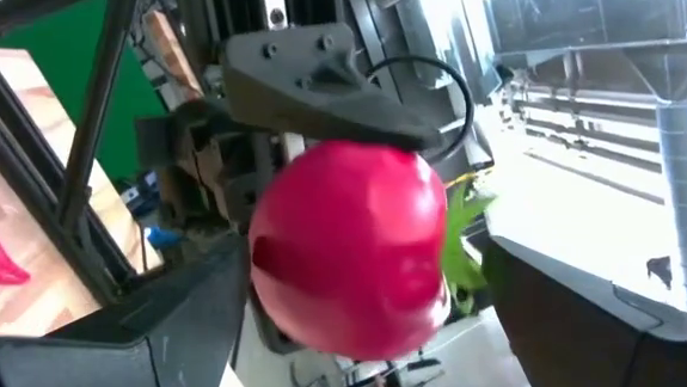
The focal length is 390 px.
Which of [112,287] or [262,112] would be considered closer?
[262,112]

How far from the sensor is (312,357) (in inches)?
182.69

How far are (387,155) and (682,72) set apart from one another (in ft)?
7.432

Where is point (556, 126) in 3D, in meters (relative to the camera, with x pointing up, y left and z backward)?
(0.579, -1.822, -3.330)

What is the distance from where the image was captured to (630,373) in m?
0.061

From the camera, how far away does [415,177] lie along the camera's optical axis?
4.08 inches

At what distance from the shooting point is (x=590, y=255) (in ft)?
10.518

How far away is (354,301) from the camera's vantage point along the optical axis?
98 mm

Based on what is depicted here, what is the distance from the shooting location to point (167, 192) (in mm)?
270

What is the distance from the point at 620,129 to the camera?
270.1 centimetres

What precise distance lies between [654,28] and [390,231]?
246.9 cm

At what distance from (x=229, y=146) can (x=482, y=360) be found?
5.014 meters

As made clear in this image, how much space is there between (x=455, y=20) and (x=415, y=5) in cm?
75.6

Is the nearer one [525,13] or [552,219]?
[525,13]

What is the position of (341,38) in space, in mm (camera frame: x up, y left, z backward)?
(62, 1, -156)

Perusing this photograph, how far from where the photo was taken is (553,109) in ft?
10.684

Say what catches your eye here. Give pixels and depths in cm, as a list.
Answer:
- tomato [348, 252]: 9.7 cm

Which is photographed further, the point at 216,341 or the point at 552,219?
the point at 552,219
